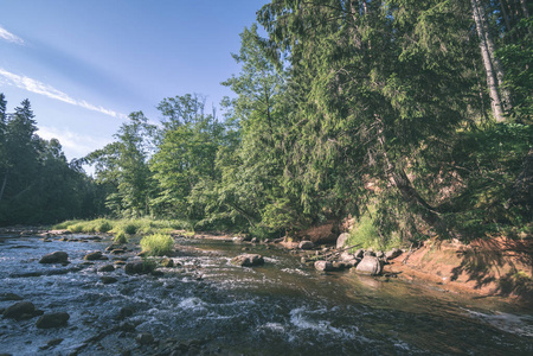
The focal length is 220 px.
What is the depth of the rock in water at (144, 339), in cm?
358.2
